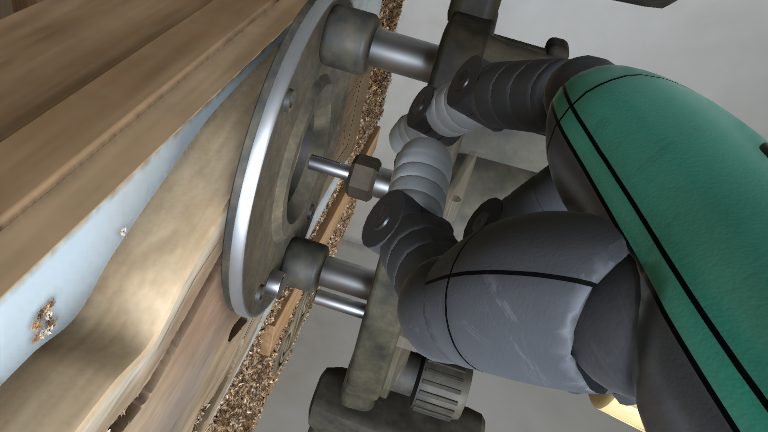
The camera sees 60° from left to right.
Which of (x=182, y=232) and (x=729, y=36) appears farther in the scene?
(x=729, y=36)

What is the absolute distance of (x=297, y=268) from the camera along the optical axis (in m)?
0.37

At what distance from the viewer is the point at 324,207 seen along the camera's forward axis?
0.72 m

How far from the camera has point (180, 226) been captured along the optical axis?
255 millimetres

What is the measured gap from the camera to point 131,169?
0.790ft

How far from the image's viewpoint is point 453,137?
20.3 centimetres

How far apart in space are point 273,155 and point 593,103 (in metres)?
0.18

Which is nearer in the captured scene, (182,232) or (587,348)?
(587,348)

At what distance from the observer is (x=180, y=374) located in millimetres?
273

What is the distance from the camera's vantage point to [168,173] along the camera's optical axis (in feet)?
0.89

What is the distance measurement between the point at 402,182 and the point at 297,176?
20.7cm

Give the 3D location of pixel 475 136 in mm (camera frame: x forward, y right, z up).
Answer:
(290, 40, 35)

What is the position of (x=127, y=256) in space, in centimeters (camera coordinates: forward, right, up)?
(24.3, -9.3, -1.5)

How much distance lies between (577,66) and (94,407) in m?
0.17

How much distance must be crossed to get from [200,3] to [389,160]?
111.54 inches

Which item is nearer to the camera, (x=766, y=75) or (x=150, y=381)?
(x=150, y=381)

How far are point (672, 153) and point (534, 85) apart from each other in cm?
5.0

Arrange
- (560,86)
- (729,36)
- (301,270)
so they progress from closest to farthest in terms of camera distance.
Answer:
1. (560,86)
2. (301,270)
3. (729,36)

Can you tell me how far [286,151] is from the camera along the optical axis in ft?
0.98

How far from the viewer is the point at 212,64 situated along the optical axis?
32.0 centimetres

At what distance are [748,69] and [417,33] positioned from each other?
133.6 cm

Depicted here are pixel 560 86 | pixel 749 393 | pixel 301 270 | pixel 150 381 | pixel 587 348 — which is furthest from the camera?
pixel 301 270

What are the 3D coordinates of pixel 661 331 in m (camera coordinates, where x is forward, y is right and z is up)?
(0.085, 0.035, -0.015)
